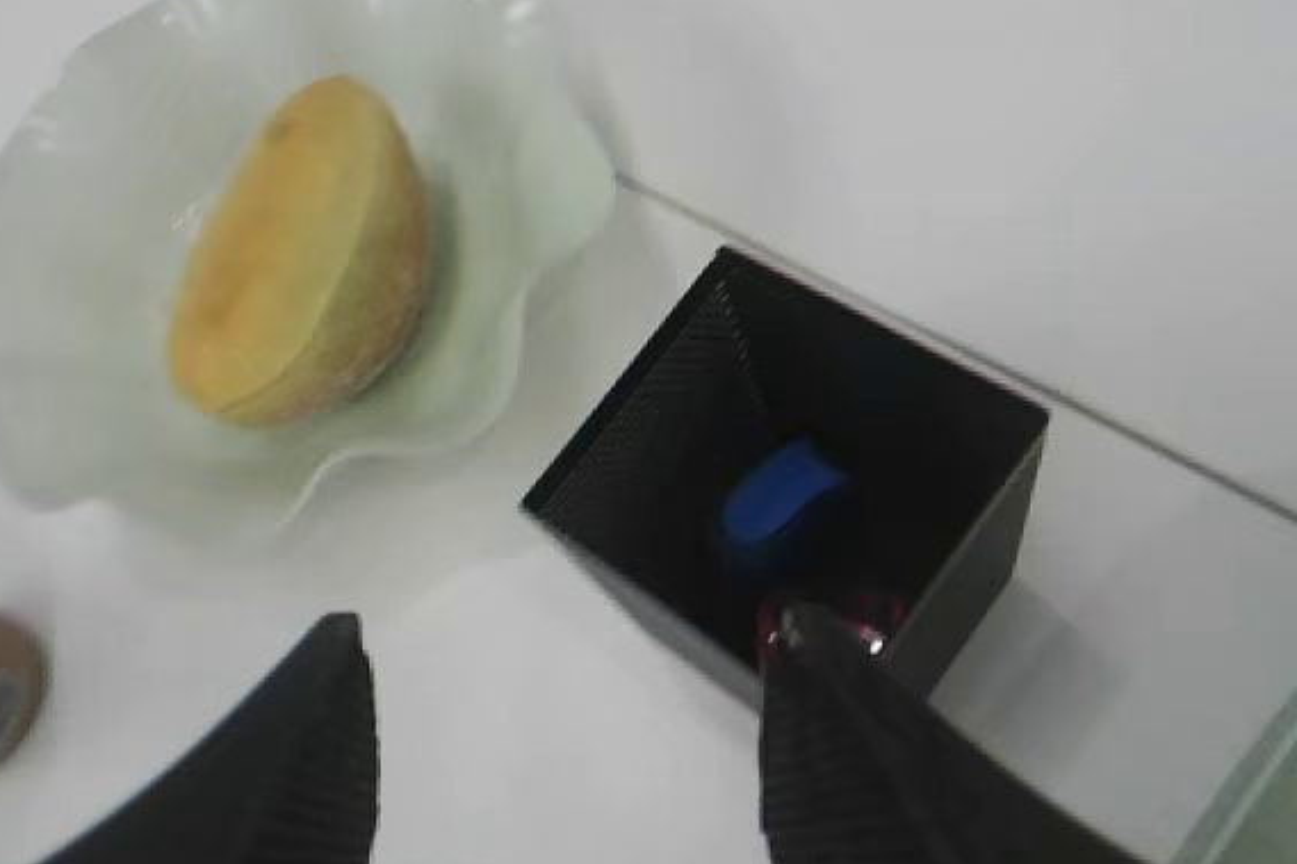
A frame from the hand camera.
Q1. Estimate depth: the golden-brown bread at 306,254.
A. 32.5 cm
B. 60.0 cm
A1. A

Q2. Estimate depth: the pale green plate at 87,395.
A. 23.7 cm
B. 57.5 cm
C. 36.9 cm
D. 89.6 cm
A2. C

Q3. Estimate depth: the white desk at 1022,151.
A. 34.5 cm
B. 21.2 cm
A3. A

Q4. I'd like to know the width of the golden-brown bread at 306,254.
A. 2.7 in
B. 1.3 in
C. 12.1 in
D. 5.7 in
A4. A

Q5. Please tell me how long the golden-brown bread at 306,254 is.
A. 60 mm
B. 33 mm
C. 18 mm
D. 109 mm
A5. D

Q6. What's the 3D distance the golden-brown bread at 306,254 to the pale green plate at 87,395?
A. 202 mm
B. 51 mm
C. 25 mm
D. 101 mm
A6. D

